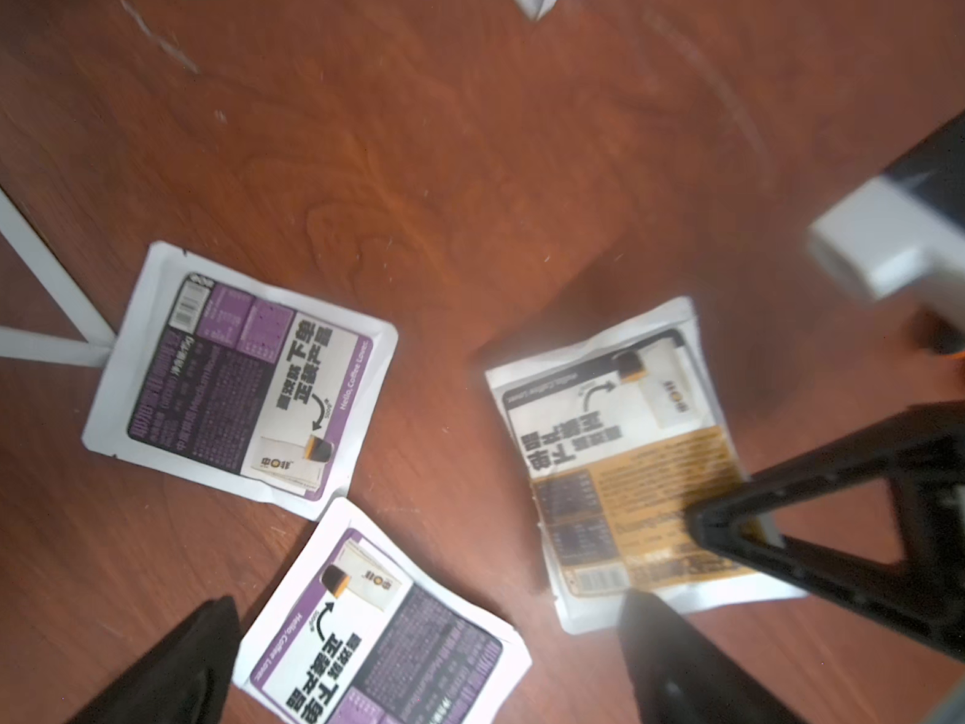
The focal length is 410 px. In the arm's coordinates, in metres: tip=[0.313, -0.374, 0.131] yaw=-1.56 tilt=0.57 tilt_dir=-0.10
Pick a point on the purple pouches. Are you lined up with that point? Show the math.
Purple pouches: pixel (243, 374)
Where the gripper would land: (418, 502)
Error right in the picture ~ -0.085 m
Error up in the picture ~ 0.061 m
Picture right, in the arm's axes = (cos(yaw), sin(yaw)) = (cos(-1.56), sin(-1.56)) = (0.011, -1.000)
Picture up, in the arm's axes = (-sin(yaw), cos(yaw)) = (1.000, 0.011)
Move = error right * picture right + error up * picture up = -0.085 * (0.011, -1.000) + 0.061 * (1.000, 0.011) = (0.060, 0.086) m
Goal = tip + move = (0.313, -0.374) + (0.060, 0.086) = (0.373, -0.288) m
Length of the move = sqrt(0.060**2 + 0.086**2) = 0.105 m
Lined up (within 0.02 m)? 0.105 >= 0.02, so no
